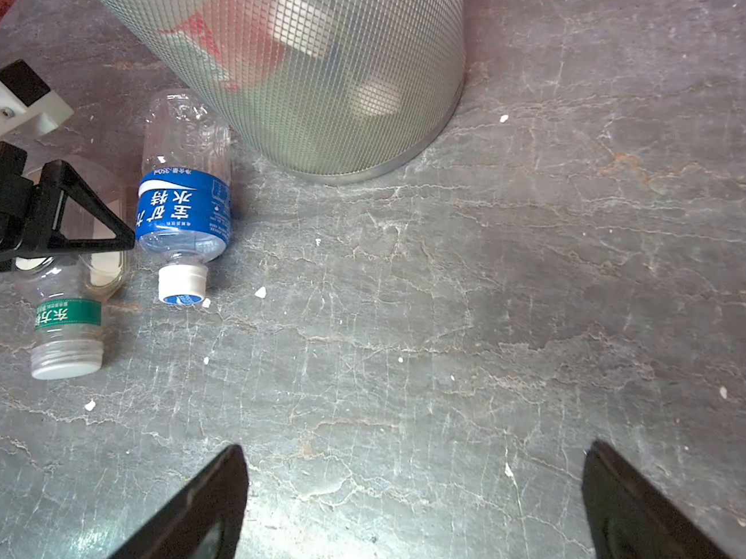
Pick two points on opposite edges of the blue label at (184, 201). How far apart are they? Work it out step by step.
True span ≈ 4.5 cm
Edges: (183, 229), (187, 168)
Apparent span = sqrt((187 - 183)^2 + (229 - 168)^2) = 61 px
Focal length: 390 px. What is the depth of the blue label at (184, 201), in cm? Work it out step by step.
Depth = focal length * true span / apparent span = 390 * 4.5 / 61 = 28.8 cm
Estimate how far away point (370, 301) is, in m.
0.29
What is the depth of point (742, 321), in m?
0.25
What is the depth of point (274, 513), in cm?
26.0
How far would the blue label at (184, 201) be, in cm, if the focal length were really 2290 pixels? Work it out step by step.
Depth = focal length * true span / apparent span = 2290 * 4.5 / 61 = 168.9 cm
